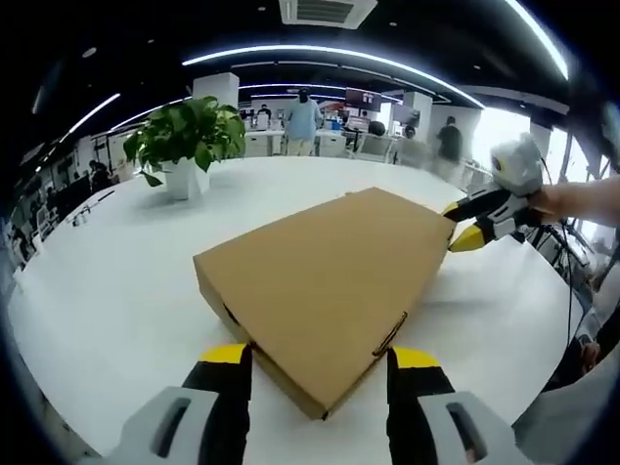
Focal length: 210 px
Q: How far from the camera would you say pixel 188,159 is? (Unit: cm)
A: 44.8 cm
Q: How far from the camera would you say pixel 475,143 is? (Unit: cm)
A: 341.0 cm
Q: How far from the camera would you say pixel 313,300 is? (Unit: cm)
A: 12.1 cm
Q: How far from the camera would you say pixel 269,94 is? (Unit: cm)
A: 527.4 cm
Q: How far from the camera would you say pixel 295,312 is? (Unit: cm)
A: 11.3 cm
